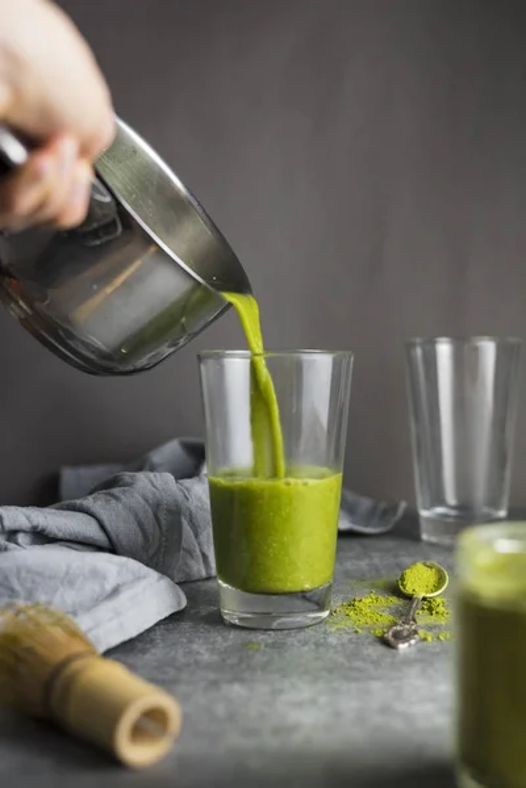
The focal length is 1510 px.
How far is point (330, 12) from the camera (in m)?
1.05
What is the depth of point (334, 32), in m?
1.06
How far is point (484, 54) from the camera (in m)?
1.07
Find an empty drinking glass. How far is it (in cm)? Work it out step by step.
Location: (462, 430)
Edge pixels: (449, 543), (467, 338)
Span in pixels = √((467 − 449)² + (543 − 338)²) = 206 px
True span ≈ 13.5 cm
Depth = focal length × true span / span in pixels = 1510 × 13.5 / 206 = 99.0 cm
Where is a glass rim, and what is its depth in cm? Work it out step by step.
Location: (272, 353)
Edge pixels: (197, 355), (353, 352)
Span in pixels = √((353 − 197)² + (355 − 352)²) = 156 px
True span ≈ 8.2 cm
Depth = focal length × true span / span in pixels = 1510 × 8.2 / 156 = 79.4 cm
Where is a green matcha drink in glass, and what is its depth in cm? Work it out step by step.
Location: (274, 474)
Edge pixels: (253, 298), (276, 627)
Span in pixels = √((276 − 253)² + (627 − 298)²) = 330 px
True span ≈ 17.2 cm
Depth = focal length × true span / span in pixels = 1510 × 17.2 / 330 = 78.7 cm
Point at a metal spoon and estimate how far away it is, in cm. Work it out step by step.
Location: (408, 619)
Edge pixels: (392, 648), (442, 566)
Span in pixels = √((442 − 392)² + (648 − 566)²) = 96 px
True span ≈ 4.8 cm
Depth = focal length × true span / span in pixels = 1510 × 4.8 / 96 = 75.5 cm
